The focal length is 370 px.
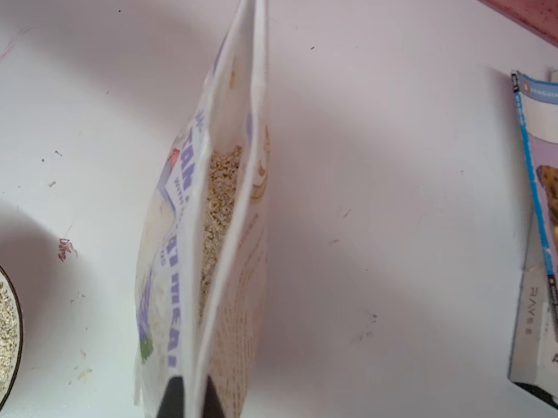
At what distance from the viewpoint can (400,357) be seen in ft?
1.054

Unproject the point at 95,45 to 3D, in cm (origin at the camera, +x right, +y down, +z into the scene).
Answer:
(-16.4, -13.8, 30.2)

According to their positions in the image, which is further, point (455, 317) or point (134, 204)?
point (455, 317)

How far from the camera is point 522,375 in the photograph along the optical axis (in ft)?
1.117

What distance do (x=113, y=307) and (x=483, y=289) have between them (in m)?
0.301

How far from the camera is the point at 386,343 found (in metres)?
0.320

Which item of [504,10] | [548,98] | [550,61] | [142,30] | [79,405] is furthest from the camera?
[504,10]

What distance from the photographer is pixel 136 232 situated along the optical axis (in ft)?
0.890

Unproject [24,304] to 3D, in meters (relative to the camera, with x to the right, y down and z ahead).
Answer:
(-0.175, 0.063, 0.229)

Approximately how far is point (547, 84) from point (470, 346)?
0.827ft

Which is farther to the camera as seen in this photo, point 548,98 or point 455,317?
point 548,98

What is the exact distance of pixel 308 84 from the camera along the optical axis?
0.371 metres

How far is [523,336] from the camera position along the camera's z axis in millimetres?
355

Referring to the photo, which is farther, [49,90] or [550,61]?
[550,61]

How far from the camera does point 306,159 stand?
345 mm

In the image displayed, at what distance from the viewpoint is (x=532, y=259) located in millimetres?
384

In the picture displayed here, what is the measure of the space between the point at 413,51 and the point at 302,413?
0.345 m

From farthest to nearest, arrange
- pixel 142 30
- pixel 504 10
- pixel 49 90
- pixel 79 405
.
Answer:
pixel 504 10
pixel 142 30
pixel 49 90
pixel 79 405

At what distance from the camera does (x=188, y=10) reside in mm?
348

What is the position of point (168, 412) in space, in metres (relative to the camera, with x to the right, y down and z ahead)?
(-0.024, 0.040, 0.078)

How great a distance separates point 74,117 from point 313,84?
8.80 inches

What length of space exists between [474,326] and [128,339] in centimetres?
27.2
